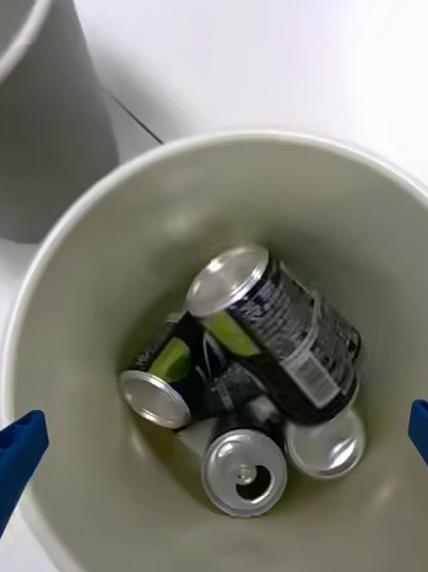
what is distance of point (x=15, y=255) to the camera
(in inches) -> 17.4 inches
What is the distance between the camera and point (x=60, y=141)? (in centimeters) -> 31.2 centimeters
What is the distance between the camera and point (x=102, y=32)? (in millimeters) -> 481 millimeters
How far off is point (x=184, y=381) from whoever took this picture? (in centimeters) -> 28.7 centimeters
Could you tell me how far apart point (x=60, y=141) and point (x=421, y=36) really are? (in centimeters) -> 37.7 centimeters
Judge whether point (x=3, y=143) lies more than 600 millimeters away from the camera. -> nope
